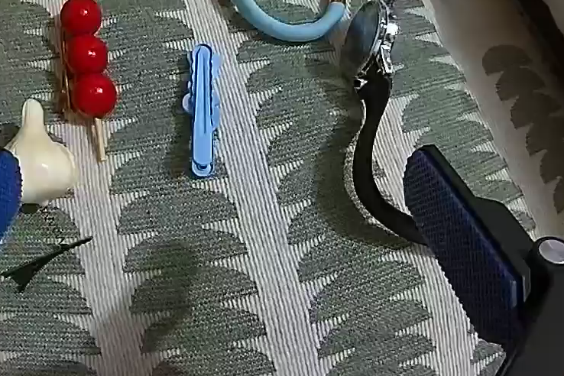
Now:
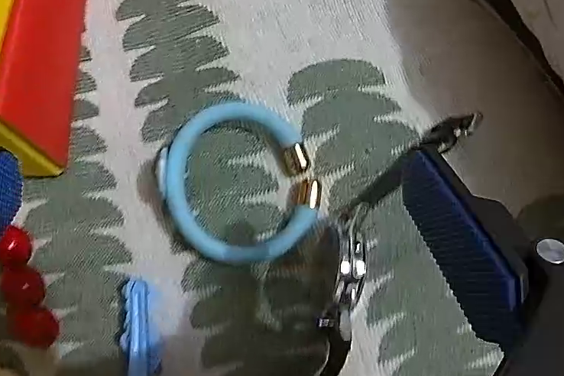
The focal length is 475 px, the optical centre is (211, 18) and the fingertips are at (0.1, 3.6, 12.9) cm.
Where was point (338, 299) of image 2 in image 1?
[376, 52]
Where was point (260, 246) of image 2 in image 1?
[303, 27]
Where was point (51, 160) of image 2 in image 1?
out of view
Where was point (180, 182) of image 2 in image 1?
out of view
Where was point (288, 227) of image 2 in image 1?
[323, 17]
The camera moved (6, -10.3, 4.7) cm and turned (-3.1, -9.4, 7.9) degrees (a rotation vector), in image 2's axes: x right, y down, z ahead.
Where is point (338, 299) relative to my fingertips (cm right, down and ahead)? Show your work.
Same point in image 1: (376, 52)
Lens distortion: too large to triangulate
Depth: about 13.8 cm
Right of the camera: about 4.3 cm
Down from the camera: about 9.7 cm
Offset = (right, down, depth) - fingertips = (4.3, 9.7, 13.8) - (0.1, 3.6, 12.9) = (4.2, 6.1, 0.9) cm
Between the fingers? no
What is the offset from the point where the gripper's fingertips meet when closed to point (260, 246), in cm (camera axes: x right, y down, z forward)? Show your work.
Same point in image 1: (303, 27)
Lens distortion: too large to triangulate
Depth: about 16.5 cm
Right of the camera: about 1.9 cm
Down from the camera: about 8.7 cm
Offset = (right, down, depth) - fingertips = (1.9, 8.7, 16.5) - (0.1, 3.6, 12.9) = (1.8, 5.1, 3.6) cm
Between the fingers? no
